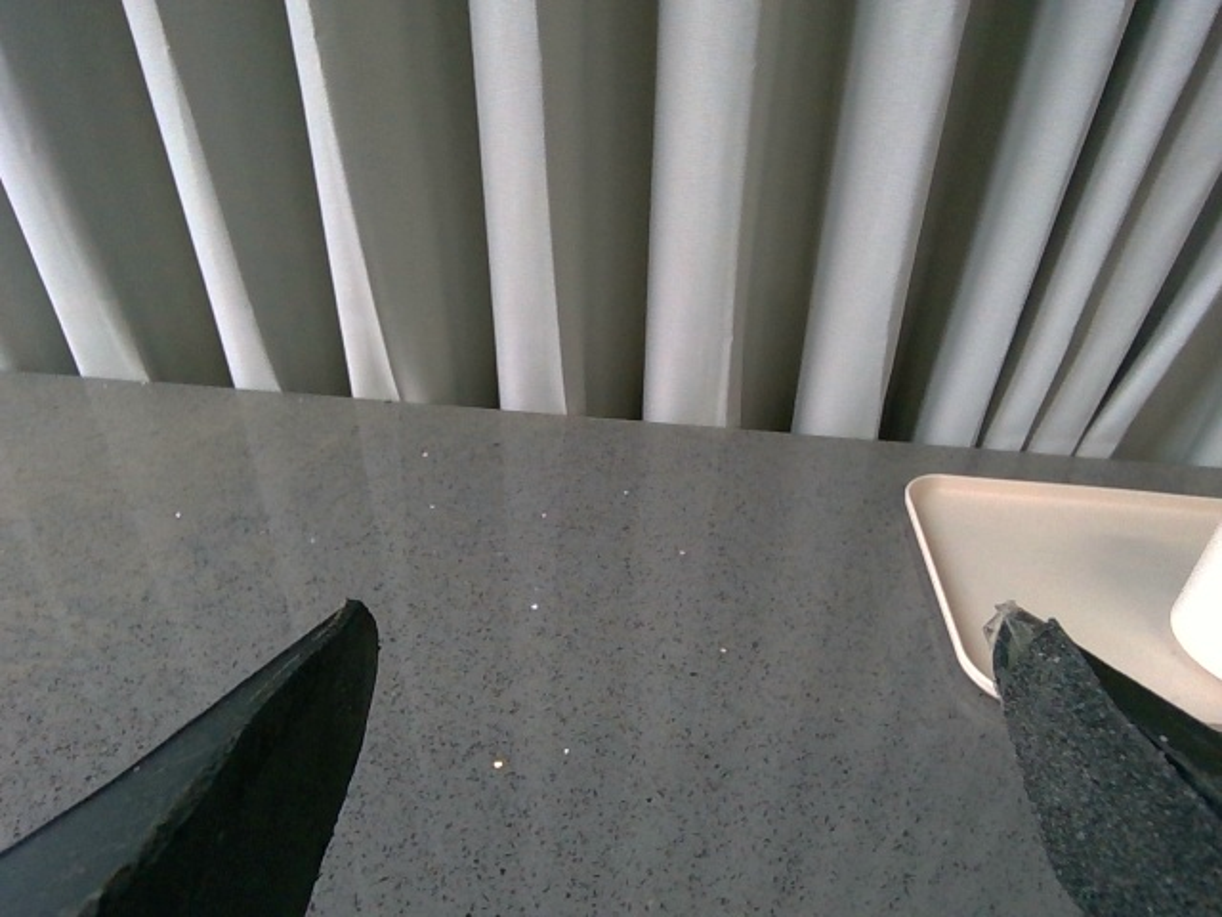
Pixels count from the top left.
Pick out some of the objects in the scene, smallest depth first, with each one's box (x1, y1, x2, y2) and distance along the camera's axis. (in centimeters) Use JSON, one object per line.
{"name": "white cup", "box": [1170, 525, 1222, 680], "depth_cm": 40.1}
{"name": "beige tray", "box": [905, 476, 1222, 724], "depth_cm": 50.7}
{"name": "gray curtain", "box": [0, 0, 1222, 466], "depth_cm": 54.0}

